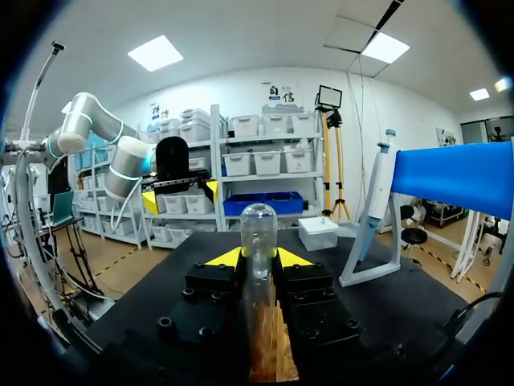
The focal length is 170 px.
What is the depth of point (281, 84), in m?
2.197
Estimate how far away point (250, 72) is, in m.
2.202
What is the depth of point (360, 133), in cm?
219.2
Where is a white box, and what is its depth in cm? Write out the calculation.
Pixel: (267, 160)
Edges: (255, 163), (279, 162)
Size in the image = √((279 − 255)² + (163 − 162)²) = 24 px
True size ≈ 24.4 cm
Distance = focal length × true size ÷ size in the image = 170 × 24.4 ÷ 24 = 172.8 cm
